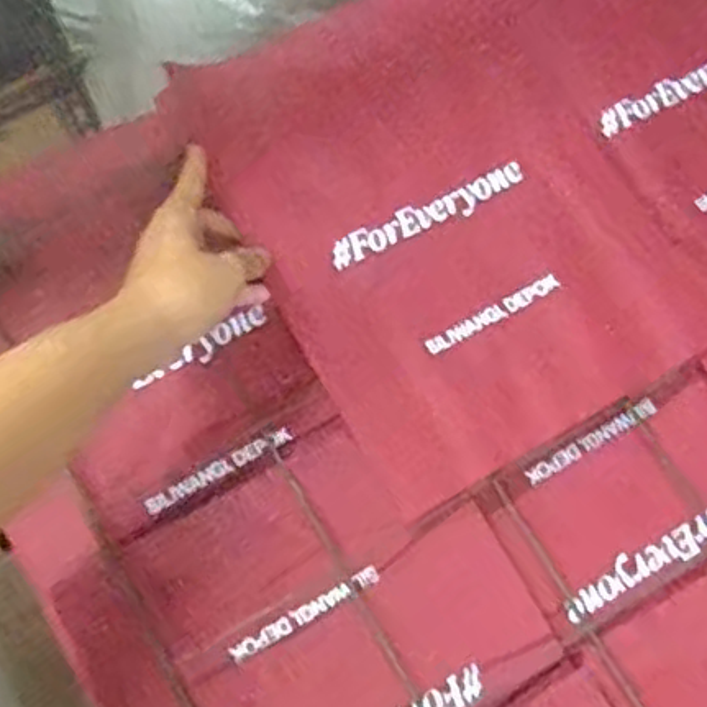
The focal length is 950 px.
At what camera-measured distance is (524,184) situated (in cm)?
65.1

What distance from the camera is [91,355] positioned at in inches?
19.44

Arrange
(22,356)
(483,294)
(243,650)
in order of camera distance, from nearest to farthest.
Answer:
(22,356) < (243,650) < (483,294)

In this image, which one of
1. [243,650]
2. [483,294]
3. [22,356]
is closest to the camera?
[22,356]

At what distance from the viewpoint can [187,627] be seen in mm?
568

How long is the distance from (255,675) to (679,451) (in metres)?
0.302

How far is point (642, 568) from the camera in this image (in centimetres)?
59.2

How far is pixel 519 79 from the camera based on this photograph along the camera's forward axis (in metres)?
0.671

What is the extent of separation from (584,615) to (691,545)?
84 mm

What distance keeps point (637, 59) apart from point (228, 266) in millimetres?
341

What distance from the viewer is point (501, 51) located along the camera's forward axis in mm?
672

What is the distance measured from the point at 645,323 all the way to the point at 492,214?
12.4 cm

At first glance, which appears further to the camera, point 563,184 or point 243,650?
point 563,184

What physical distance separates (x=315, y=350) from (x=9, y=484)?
22.0 cm

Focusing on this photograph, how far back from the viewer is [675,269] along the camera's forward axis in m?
0.635

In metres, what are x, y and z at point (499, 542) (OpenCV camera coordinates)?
(0.091, 0.117, 0.591)

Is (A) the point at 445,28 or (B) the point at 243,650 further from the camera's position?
(A) the point at 445,28

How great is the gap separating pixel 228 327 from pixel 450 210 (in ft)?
0.550

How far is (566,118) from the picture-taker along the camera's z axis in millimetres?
668

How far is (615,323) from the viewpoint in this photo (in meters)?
0.618

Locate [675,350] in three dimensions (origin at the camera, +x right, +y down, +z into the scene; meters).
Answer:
(0.207, -0.002, 0.613)

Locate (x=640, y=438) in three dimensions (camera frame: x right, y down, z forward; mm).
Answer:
(187, 55, 618)

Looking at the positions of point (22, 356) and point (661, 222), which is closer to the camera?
point (22, 356)
